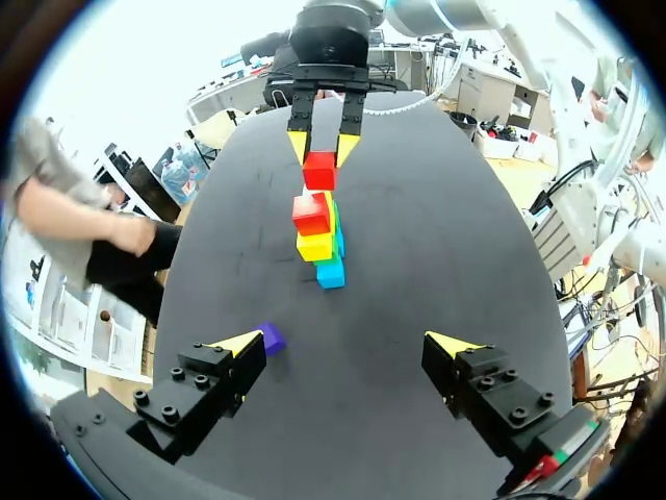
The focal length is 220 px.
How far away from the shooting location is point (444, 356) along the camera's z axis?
0.078m

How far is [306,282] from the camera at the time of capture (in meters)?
0.293

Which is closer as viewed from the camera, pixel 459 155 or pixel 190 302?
pixel 190 302

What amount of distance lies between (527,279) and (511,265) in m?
0.036

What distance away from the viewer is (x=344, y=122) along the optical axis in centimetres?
19.1

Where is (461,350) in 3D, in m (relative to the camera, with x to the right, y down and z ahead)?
(0.050, 0.040, 0.076)

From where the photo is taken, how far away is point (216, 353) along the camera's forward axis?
0.221ft

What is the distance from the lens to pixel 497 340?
0.214 meters

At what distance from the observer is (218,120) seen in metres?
1.163

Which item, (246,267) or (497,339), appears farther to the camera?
(246,267)

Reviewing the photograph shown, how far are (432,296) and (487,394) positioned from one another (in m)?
0.224

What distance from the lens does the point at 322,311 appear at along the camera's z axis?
27.0cm

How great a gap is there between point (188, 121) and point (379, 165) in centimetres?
305.2

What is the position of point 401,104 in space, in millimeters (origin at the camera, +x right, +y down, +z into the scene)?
(178, -460, 541)

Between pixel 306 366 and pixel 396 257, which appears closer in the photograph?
pixel 306 366

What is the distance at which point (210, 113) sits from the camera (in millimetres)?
2211

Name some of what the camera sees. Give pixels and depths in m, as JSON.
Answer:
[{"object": "purple cube", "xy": [271, 334], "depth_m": 0.234}]

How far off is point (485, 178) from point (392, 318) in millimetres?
335
